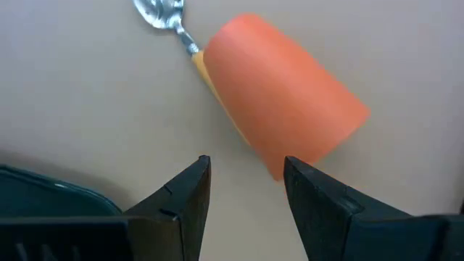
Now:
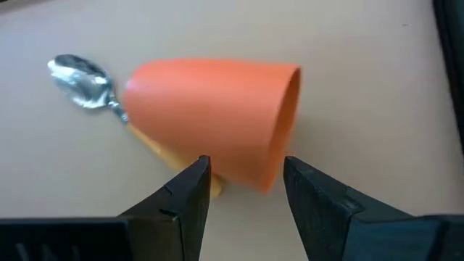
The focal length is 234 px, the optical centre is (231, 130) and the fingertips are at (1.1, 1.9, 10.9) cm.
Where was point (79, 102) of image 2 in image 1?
[149, 19]
